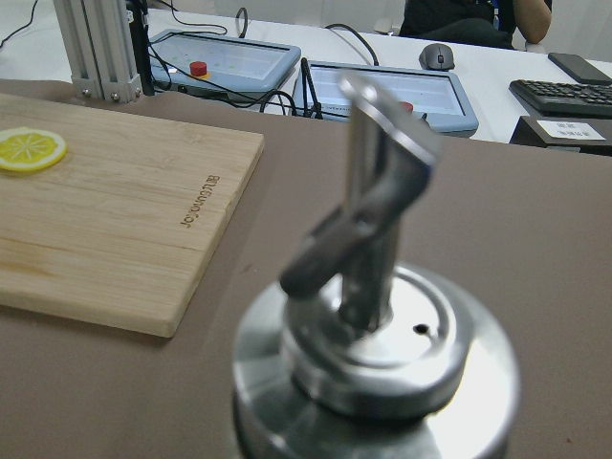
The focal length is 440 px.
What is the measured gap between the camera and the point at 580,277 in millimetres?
347

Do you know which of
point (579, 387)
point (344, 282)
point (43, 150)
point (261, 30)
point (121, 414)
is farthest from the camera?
point (261, 30)

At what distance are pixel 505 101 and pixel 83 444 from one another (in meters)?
0.863

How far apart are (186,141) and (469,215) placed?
10.73 inches

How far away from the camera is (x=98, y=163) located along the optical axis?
1.264 feet

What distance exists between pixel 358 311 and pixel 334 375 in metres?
0.025

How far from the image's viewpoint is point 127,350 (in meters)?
0.269

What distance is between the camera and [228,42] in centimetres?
88.5

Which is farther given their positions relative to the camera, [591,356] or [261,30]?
[261,30]

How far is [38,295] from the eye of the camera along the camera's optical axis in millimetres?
275

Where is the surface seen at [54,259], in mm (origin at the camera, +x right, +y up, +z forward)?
(-171, -21, 298)

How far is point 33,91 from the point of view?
1.629 feet

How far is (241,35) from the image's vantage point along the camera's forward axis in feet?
3.211

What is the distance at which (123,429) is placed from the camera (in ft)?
0.766

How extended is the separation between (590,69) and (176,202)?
103.3 cm

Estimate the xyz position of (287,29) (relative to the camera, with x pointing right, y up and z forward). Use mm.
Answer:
(-48, 482, 1071)

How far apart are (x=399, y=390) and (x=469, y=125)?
616mm

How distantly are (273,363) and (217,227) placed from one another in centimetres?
17.1

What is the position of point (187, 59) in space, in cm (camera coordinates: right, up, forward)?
(-21.8, 30.8, 80.7)

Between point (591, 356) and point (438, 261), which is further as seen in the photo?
point (438, 261)

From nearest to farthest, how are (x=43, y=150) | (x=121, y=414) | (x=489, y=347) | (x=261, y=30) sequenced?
(x=489, y=347), (x=121, y=414), (x=43, y=150), (x=261, y=30)

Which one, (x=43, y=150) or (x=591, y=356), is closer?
(x=591, y=356)

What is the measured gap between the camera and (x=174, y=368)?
0.262 meters
